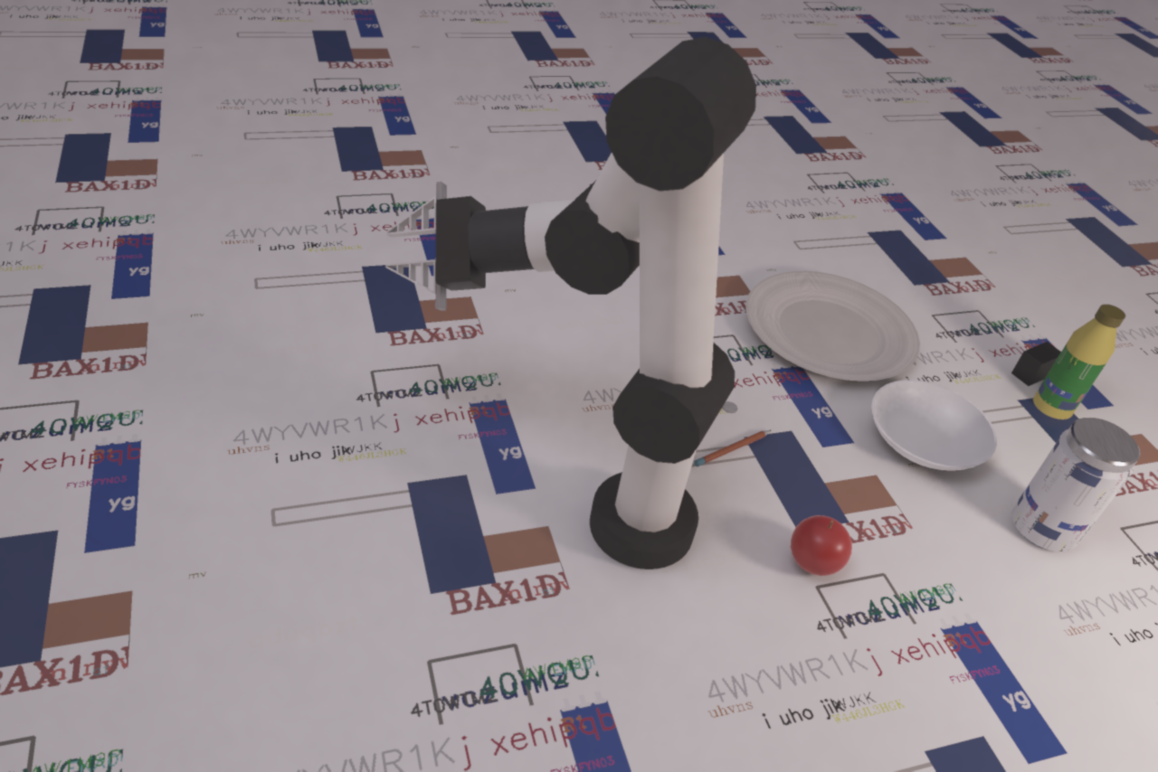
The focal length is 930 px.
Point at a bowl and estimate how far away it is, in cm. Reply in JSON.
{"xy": [933, 425], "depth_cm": 115.1}
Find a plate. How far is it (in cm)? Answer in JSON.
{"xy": [832, 325], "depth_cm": 128.1}
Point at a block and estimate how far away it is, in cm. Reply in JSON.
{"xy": [1036, 363], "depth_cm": 121.9}
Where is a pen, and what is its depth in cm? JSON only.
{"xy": [730, 447], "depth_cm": 107.3}
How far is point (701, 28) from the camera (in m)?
2.060
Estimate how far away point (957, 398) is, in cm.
115.4
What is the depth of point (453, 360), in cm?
114.0
